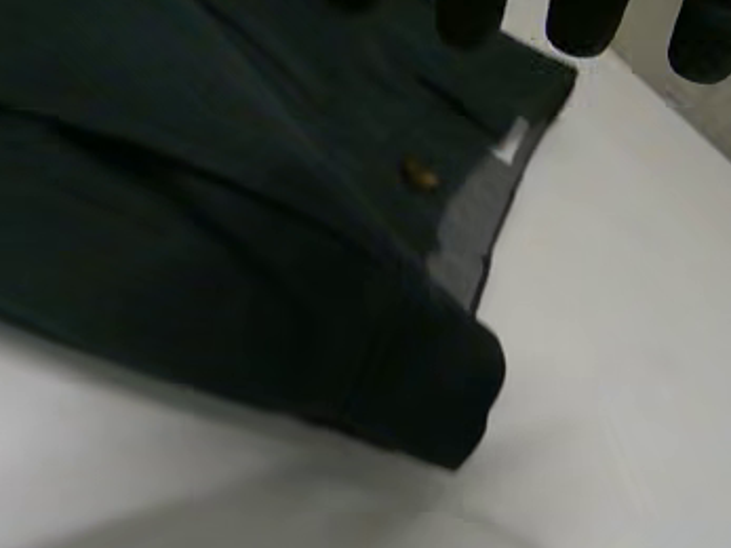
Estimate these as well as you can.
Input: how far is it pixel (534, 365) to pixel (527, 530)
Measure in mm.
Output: 83 millimetres or so.
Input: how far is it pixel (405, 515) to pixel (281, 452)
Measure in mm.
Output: 42 millimetres or so.
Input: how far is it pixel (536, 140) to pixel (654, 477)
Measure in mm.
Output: 242 millimetres or so.
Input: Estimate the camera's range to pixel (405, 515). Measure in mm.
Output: Maybe 242 millimetres.
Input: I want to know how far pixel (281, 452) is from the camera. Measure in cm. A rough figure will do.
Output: Pixel (281, 452) sits about 24 centimetres away.
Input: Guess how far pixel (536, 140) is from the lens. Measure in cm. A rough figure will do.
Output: I'd estimate 50 centimetres.
